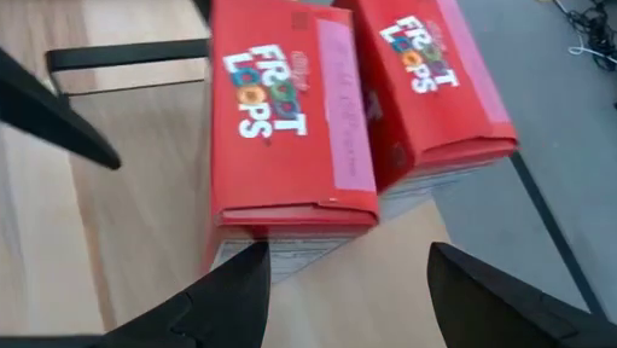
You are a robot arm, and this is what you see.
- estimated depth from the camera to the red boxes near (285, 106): 10 centimetres
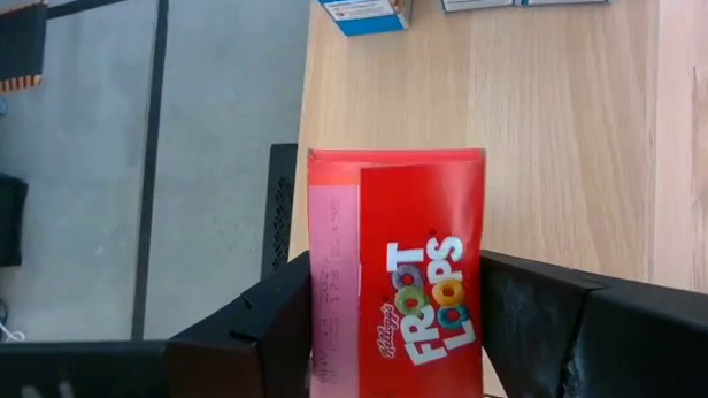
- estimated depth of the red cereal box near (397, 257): 8 centimetres
